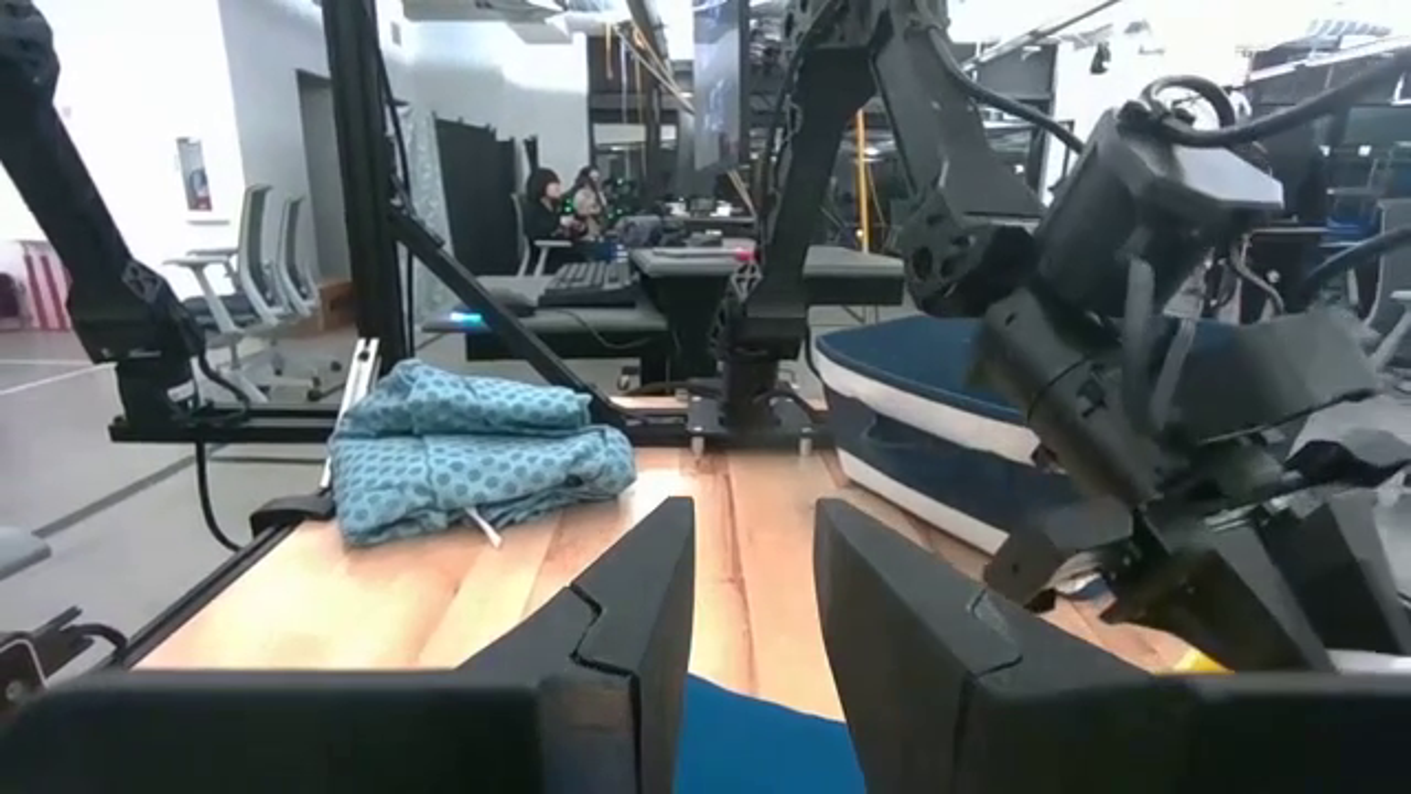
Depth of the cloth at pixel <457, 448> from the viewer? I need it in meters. 0.562 meters
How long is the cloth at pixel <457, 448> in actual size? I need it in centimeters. 21.8 centimeters
